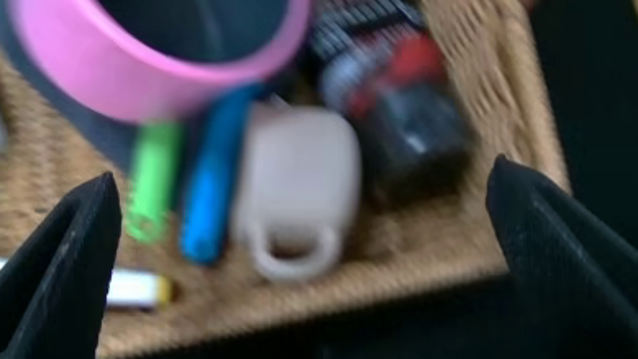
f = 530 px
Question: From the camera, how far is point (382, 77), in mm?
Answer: Roughly 207 millimetres.

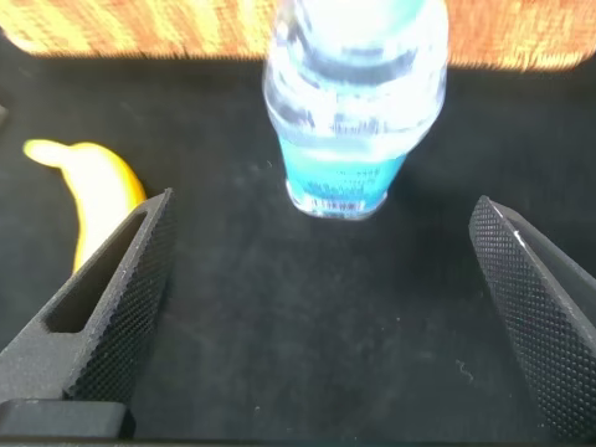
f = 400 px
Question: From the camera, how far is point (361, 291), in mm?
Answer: Roughly 231 millimetres.

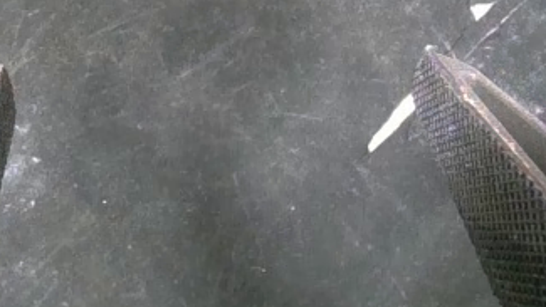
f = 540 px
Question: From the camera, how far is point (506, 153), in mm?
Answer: Roughly 97 millimetres.

